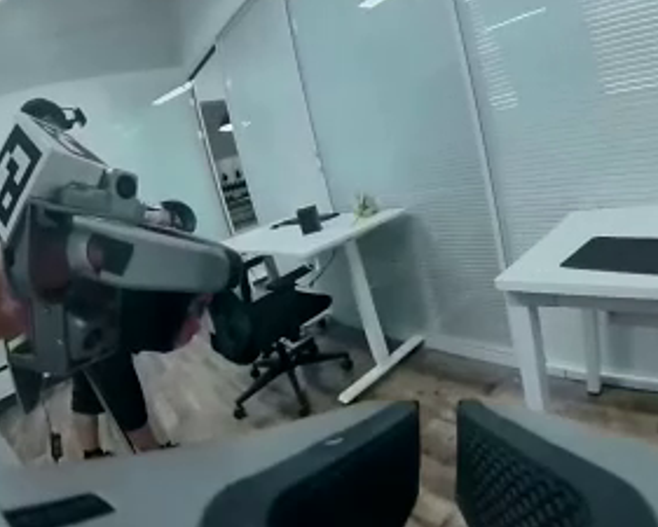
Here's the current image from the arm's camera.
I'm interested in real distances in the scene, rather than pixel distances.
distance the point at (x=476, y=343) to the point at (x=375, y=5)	69 in.
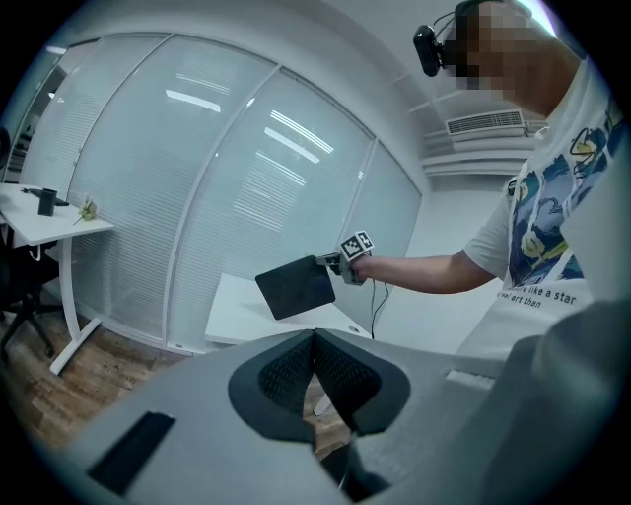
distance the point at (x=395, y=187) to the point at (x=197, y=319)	90 in.
